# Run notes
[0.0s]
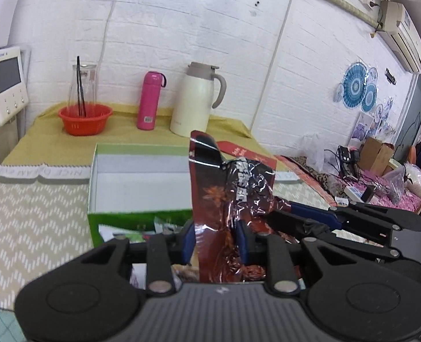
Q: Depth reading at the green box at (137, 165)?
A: It's roughly 0.448 meters from the lens.
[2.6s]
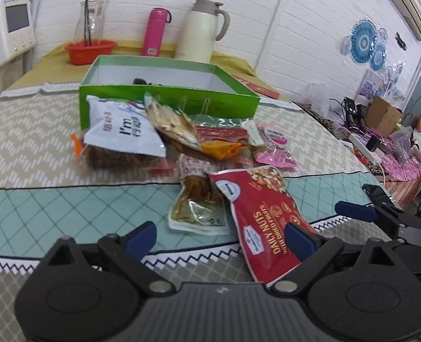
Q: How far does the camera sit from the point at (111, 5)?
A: About 0.526 meters.
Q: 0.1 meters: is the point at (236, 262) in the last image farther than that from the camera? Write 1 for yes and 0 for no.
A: 1
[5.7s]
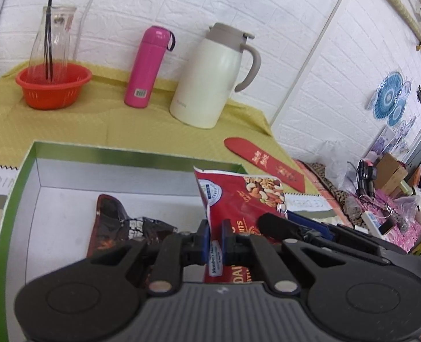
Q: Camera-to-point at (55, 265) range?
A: Maybe 0.154 meters.
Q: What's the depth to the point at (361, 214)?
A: The point at (361, 214) sits about 0.712 meters away.
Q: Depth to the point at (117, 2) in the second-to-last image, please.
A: It's 0.527 meters away.
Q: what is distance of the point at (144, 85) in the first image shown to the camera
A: Maybe 0.642 meters.
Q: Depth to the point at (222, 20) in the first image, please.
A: 0.653 meters or so.
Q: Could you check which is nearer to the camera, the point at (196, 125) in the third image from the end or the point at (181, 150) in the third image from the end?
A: It's the point at (181, 150) in the third image from the end.
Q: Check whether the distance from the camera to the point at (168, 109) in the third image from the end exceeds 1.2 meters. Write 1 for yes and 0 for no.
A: 0
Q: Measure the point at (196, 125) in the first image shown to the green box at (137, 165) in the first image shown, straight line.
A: 0.331 meters
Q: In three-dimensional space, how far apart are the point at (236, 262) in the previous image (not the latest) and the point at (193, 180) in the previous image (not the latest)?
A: My estimate is 0.090 meters.
